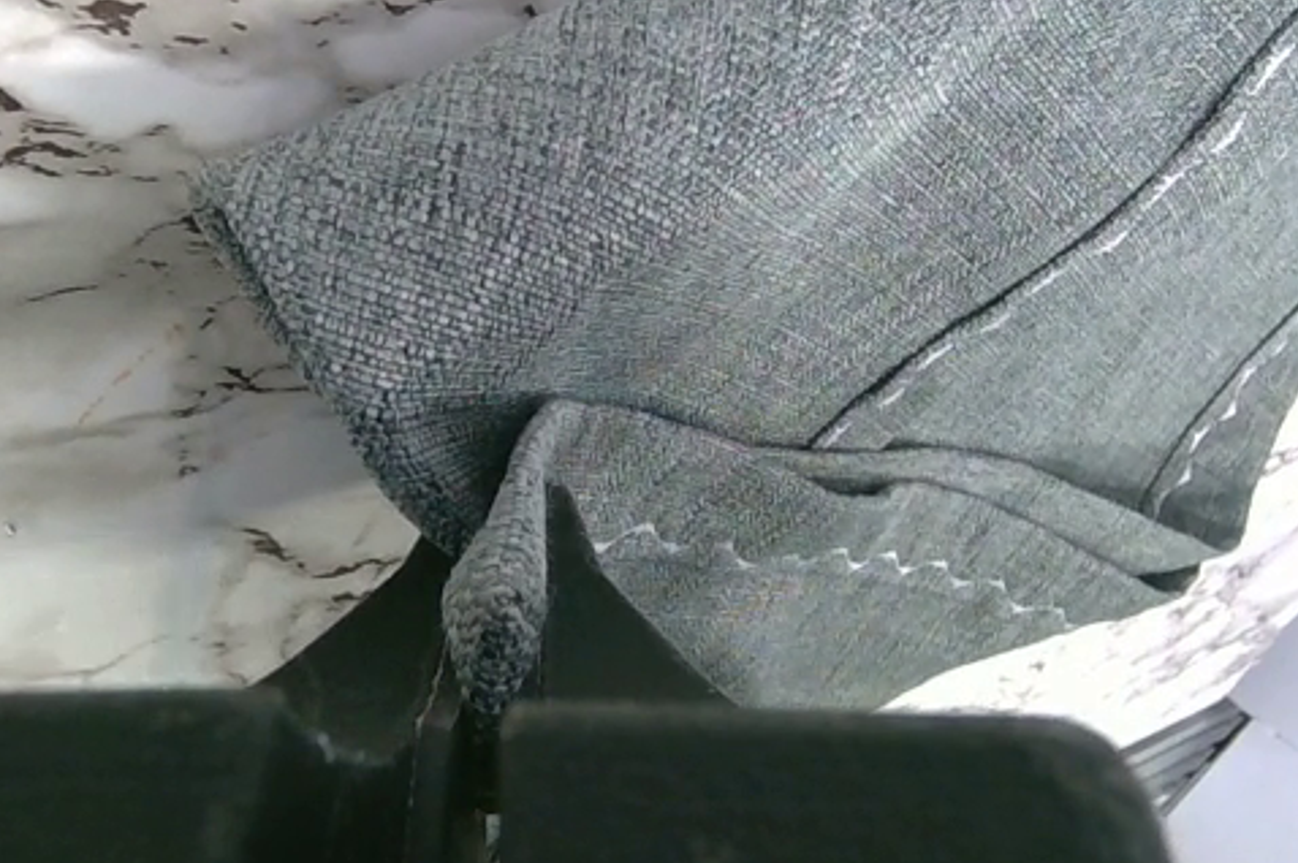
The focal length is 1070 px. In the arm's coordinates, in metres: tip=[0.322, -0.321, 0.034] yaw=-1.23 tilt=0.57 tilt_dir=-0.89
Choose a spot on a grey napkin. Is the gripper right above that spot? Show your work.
Grey napkin: at (900, 251)
Spot straight below the gripper: (468, 447)
Offset right in the image ≈ 0.078 m
Offset up in the image ≈ 0.011 m
Image right, in the arm's axes = (cos(yaw), sin(yaw)) = (cos(-1.23), sin(-1.23)) = (0.334, -0.942)
Image up, in the arm's axes = (-sin(yaw), cos(yaw)) = (0.942, 0.334)
Move = offset right × image right + offset up × image up = 0.078 × (0.334, -0.942) + 0.011 × (0.942, 0.334) = (0.036, -0.070) m
New position = tip + move = (0.322, -0.321) + (0.036, -0.070) = (0.358, -0.391) m
Length of the move = √(0.036² + (-0.070)²) = 0.079 m
Lined up (within 0.02 m)? 0.079 ≥ 0.02, so no
